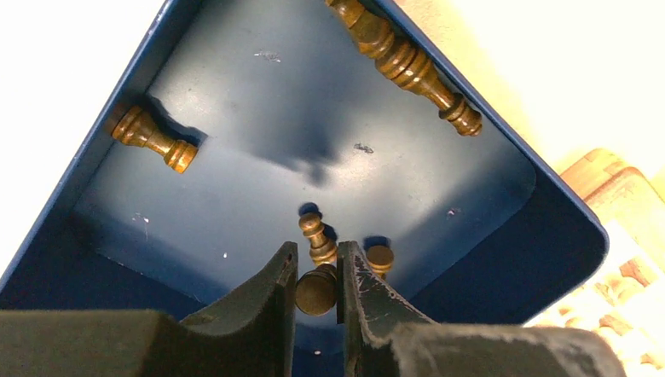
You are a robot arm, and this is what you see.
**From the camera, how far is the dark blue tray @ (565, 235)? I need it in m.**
0.166 m, roughly.

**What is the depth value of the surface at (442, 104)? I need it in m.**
About 0.152 m from the camera.

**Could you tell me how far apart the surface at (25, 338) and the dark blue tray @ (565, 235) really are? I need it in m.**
It's about 0.190 m.

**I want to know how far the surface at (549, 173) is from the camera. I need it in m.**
Its depth is about 0.120 m.

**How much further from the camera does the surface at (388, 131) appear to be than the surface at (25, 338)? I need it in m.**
By about 0.138 m.

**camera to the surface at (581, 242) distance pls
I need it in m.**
The surface at (581, 242) sits about 0.157 m away.

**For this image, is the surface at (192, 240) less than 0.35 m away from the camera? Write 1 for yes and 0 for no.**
1

